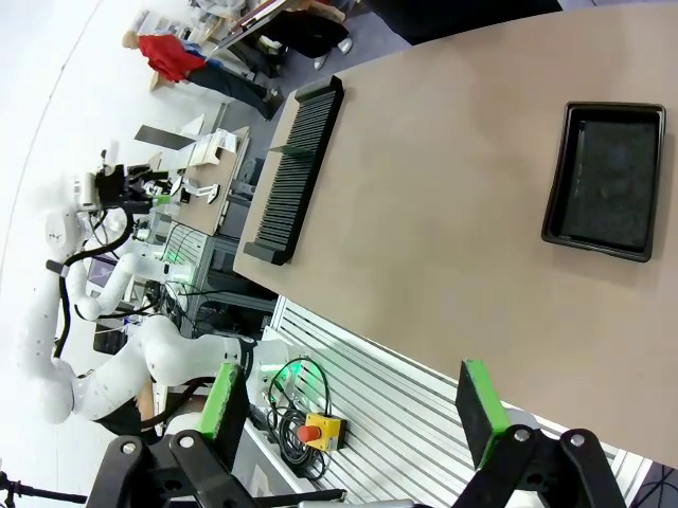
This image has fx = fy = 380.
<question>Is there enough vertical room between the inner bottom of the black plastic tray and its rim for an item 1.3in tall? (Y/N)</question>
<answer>N</answer>
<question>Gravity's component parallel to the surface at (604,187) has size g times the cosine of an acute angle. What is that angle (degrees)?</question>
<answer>89 degrees</answer>
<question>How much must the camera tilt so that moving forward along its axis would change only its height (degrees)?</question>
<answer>53 degrees</answer>
